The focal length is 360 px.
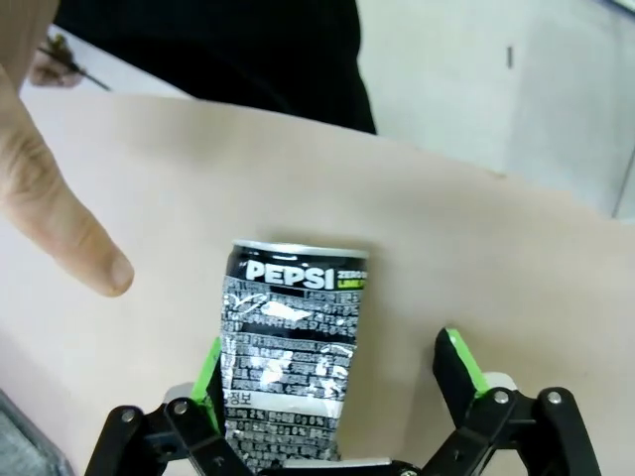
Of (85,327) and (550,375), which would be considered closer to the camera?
(550,375)

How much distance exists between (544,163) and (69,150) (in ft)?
3.701

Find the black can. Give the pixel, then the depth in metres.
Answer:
(293, 338), 0.115 metres

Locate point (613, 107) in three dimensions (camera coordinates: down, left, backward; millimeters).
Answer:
(-468, -998, -848)

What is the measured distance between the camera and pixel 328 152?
6.17 inches

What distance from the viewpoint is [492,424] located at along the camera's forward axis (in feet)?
0.260

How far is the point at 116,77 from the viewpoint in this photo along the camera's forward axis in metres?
1.323

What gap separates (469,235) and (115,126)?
0.202 m

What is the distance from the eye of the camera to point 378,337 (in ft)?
0.488

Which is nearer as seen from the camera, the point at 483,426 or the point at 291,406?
the point at 483,426

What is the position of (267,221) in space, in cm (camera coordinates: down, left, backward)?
(-1.2, 2.2, -16.2)

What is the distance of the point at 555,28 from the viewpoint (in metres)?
0.900

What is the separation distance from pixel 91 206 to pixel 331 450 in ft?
0.615

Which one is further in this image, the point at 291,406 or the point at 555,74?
the point at 555,74

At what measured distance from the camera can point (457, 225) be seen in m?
0.142

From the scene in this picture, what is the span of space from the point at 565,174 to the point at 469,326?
1056 millimetres

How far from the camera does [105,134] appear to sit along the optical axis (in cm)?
19.1

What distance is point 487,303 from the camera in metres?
0.138
